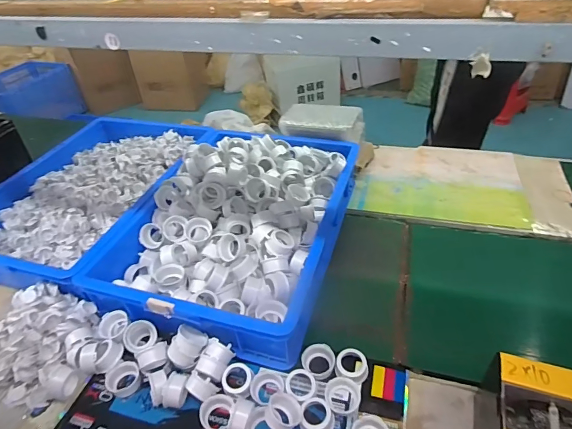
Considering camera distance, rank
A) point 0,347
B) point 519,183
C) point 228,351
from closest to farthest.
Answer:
point 228,351 < point 0,347 < point 519,183

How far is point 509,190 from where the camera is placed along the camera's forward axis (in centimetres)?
98.2

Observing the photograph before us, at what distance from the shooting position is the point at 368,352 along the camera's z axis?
0.690m

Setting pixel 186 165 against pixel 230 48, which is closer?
pixel 230 48

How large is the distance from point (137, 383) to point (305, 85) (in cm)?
252.5

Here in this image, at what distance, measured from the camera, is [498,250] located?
89.9cm

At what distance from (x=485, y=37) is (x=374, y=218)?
666 mm

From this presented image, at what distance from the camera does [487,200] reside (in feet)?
3.177

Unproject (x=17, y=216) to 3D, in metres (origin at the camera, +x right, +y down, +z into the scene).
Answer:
(-0.655, 0.006, 0.955)

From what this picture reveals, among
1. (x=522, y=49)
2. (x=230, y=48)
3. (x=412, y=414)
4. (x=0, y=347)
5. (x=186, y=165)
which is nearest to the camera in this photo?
(x=522, y=49)

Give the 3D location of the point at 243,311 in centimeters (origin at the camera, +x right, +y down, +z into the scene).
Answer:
(-7.2, 16.6, 67.1)

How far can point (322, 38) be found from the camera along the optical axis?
14.00 inches

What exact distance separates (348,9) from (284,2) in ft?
0.193

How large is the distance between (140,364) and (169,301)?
0.388ft

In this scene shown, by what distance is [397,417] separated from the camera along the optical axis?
59.6 centimetres

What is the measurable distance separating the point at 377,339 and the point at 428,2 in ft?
1.828

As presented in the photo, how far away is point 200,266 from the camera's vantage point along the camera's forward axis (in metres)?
0.742

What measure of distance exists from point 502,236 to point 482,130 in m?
0.981

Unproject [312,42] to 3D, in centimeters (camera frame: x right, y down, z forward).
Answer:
(2.4, -15.9, 36.0)

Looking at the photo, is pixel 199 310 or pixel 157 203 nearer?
pixel 199 310

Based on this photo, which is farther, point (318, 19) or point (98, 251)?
point (98, 251)

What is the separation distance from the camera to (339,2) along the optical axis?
0.343 metres

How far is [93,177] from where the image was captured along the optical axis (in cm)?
103.3
